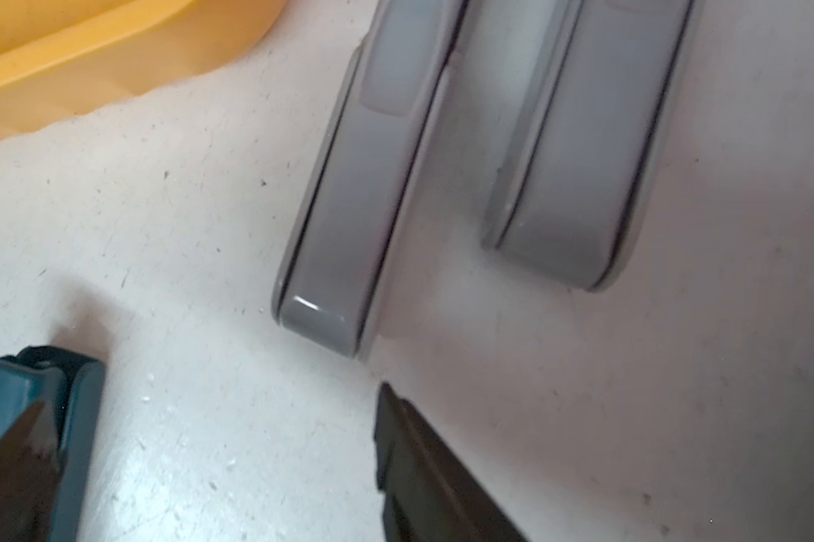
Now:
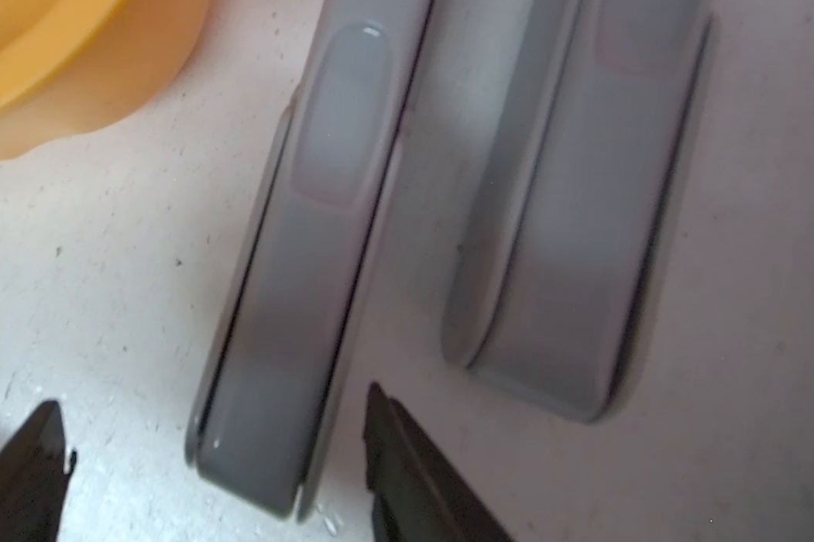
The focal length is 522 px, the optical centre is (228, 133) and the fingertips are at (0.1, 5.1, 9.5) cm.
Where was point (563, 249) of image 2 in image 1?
[574, 151]
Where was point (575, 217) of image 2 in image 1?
[585, 126]
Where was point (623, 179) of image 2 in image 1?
[625, 95]
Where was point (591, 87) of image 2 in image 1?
[601, 24]
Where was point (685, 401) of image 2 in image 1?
[689, 297]
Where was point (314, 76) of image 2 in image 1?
[379, 21]
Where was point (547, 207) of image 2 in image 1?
[561, 120]
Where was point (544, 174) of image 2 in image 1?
[561, 93]
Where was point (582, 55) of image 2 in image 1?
[594, 0]
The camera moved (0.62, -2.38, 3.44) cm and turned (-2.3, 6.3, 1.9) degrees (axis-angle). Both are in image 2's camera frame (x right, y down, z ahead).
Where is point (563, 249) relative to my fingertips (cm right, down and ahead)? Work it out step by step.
Same point in image 1: (574, 151)
Lens distortion: small
Without the rotation = (574, 151) rotated by (2.3, -6.3, -1.9) degrees = (497, 120)
Disparity in y = 120 - 249 = -129 px
Pixels from centre = 120 - 133 = -13 px
Depth = (focal length × move down - pixels from centre × move ahead) / disparity = (522 × (-2.38) - (-13) × 3.44) / (-129) = (-1242.36 - (-44.72)) / (-129) = -1197.64 / (-129) = 9.3 cm
Right of the camera ≈ 6.0 cm
Down from the camera ≈ 1.9 cm
From the fingertips = (right, down, depth) - fingertips = (6.0, 1.9, 9.3) - (0.1, 5.1, 9.5) = (5.9, -3.2, -0.2) cm
Between the fingers? no
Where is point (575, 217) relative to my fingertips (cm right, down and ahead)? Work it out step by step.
Same point in image 1: (585, 126)
Lens distortion: small
Without the rotation = (585, 126) rotated by (2.3, -6.3, -1.9) degrees = (506, 96)
Disparity in y = 96 - 217 = -121 px
Pixels from centre = 96 - 133 = -37 px
Depth = (focal length × move down - pixels from centre × move ahead) / disparity = (522 × (-2.38) - (-37) × 3.44) / (-121) = (-1242.36 - (-127.28)) / (-121) = -1115.08 / (-121) = 9.2 cm
Right of the camera = (x - centre x) × depth / focal length = (575 - 228) × 9.2 / 522 = 6.1 cm
Down from the camera = (y - centre y) × depth / focal length = (217 - 133) × 9.2 / 522 = 1.5 cm
From the fingertips = (right, down, depth) - fingertips = (6.1, 1.5, 9.2) - (0.1, 5.1, 9.5) = (6.0, -3.6, -0.3) cm
Between the fingers? no
